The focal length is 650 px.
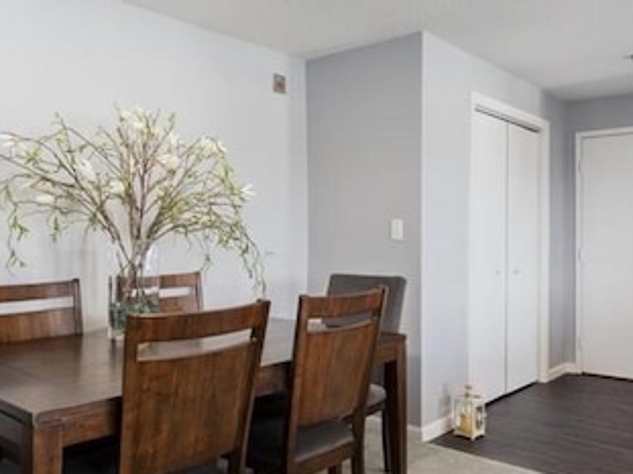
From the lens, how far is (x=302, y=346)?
6.60 ft

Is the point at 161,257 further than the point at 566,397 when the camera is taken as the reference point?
No

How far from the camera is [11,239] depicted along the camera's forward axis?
2.73 meters

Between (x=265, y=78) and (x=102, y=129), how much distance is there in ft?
4.00

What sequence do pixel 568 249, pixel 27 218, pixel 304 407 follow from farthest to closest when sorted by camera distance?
pixel 568 249 > pixel 27 218 > pixel 304 407

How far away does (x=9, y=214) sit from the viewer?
2.73m

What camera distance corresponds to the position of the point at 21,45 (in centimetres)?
279

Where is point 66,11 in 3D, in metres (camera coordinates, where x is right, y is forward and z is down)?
(-1.10, 2.94, -0.99)

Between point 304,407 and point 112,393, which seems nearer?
point 112,393

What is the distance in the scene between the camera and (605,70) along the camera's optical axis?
4.28 m

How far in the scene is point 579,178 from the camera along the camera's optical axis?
17.0ft

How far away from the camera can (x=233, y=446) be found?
184 cm

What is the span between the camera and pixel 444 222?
3.71 metres

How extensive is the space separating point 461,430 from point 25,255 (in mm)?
2413

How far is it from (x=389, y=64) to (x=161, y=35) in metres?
1.25

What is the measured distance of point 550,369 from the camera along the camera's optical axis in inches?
196

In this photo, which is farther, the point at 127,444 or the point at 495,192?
the point at 495,192

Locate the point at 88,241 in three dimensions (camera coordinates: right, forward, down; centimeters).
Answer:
(-105, 302, 2)

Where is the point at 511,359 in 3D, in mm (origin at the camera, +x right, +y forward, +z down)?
(1375, 4480, 862)

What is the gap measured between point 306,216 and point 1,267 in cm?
188

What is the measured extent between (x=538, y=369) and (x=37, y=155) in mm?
3776

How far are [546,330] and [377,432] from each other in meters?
1.96

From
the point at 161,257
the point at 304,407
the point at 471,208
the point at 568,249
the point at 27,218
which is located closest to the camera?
the point at 304,407
